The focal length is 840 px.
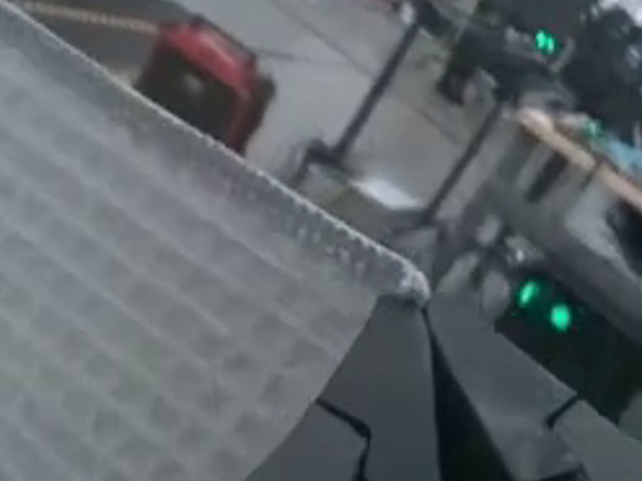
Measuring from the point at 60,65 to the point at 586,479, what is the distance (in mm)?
110

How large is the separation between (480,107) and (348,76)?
97.0 cm

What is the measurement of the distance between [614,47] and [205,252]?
134.55 inches

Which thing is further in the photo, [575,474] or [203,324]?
[203,324]

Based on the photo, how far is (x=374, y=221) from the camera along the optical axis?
10.834 feet

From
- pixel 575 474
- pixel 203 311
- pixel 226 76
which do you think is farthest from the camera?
pixel 226 76

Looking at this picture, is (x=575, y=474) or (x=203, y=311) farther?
(x=203, y=311)

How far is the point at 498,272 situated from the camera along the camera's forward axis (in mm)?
3107

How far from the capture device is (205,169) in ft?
0.423

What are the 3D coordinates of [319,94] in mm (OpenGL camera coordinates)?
(-5, 711, -4045)

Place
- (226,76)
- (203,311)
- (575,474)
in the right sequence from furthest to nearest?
(226,76)
(203,311)
(575,474)

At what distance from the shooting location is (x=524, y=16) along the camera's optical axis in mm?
3098

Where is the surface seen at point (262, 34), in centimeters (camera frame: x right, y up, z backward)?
(-30.3, 107.6, -433.8)

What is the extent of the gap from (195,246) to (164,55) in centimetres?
336.4

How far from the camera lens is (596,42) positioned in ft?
10.625

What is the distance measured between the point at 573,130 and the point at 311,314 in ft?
9.949

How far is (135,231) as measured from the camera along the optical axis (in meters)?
0.134

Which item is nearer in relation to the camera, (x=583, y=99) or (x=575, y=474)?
(x=575, y=474)

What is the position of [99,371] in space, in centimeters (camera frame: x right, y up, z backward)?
(-3.6, -2.1, -13.7)

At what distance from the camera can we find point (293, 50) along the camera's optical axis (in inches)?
171.11

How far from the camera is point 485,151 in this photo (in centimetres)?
351.4

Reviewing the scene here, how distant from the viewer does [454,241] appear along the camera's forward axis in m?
3.196

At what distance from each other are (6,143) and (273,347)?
60 millimetres
